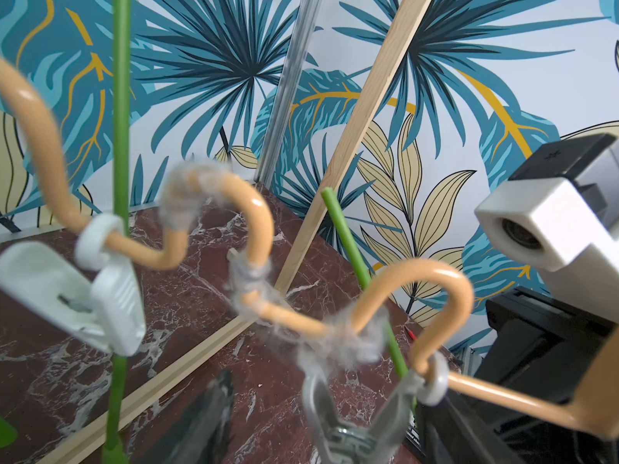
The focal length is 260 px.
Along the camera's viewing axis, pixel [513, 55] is 42.0 cm out.
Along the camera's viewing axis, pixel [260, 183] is 80.4 cm out.
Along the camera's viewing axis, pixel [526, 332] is 12.9 cm out.
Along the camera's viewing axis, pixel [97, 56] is 40.4 cm out.
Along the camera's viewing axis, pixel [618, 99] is 36.4 cm out.
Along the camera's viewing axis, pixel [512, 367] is 12.0 cm out.
